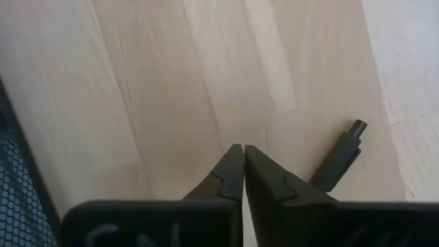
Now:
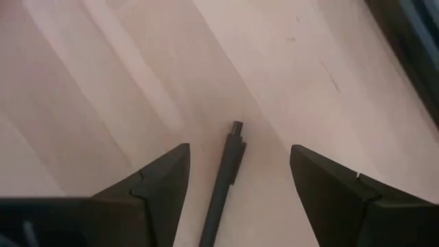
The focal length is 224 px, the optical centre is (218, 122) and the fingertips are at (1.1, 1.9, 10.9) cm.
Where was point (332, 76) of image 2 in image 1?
out of view
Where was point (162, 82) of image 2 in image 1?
[287, 56]
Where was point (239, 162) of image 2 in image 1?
[348, 167]
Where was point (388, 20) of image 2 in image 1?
out of view
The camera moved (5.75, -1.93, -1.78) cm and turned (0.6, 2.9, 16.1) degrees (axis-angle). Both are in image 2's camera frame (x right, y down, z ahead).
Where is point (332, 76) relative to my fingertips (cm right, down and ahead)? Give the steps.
Same point in image 1: out of view, so can't triangulate
Depth by eye ≈ 15.2 cm
Right of the camera = (x - centre x) × depth / focal length = (332 - 218) × 15.2 / 224 = 7.7 cm
Down from the camera = (y - centre y) × depth / focal length = (76 - 122) × 15.2 / 224 = -3.1 cm
Offset = (right, down, depth) - fingertips = (7.7, -3.1, 15.2) - (1.1, 1.9, 10.9) = (6.6, -5.0, 4.3) cm
Would the fingertips close on that exact spot? no
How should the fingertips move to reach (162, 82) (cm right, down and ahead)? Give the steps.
Same point in image 1: (287, 56)
Lens distortion: small
Without the rotation = (287, 56) rotated by (-0.6, -2.9, -16.1) degrees = (254, 45)
Parallax in x = 254 - 162 = 92 px
Pixels from centre = 254 - 218 = 36 px
Depth = (focal length × move right - pixels from centre × move ahead) / parallax = (224 × 5.75 - 36 × (-1.78)) / 92 = (1288 - (-64.08)) / 92 = 1352.08 / 92 = 14.7 cm
Right of the camera = (x - centre x) × depth / focal length = (162 - 218) × 14.7 / 224 = -3.7 cm
Down from the camera = (y - centre y) × depth / focal length = (82 - 122) × 14.7 / 224 = -2.6 cm
Offset = (right, down, depth) - fingertips = (-3.7, -2.6, 14.7) - (1.1, 1.9, 10.9) = (-4.8, -4.5, 3.8) cm
Would the fingertips close on that exact spot? no
